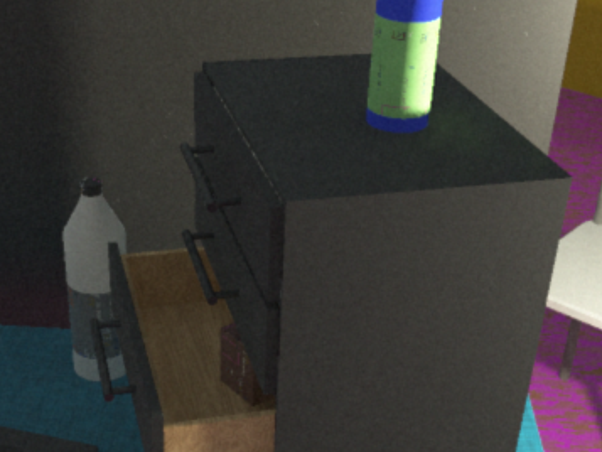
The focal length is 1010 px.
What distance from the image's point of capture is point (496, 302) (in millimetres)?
990

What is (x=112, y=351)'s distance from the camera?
1.500m

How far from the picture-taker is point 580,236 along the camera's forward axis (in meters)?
2.398

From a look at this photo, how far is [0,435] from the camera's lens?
1.375 m

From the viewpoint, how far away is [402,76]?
99.9 cm

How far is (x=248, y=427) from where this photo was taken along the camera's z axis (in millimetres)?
990

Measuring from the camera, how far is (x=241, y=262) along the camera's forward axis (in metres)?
1.018

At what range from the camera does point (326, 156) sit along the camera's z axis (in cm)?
96.5

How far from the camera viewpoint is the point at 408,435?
1041 mm
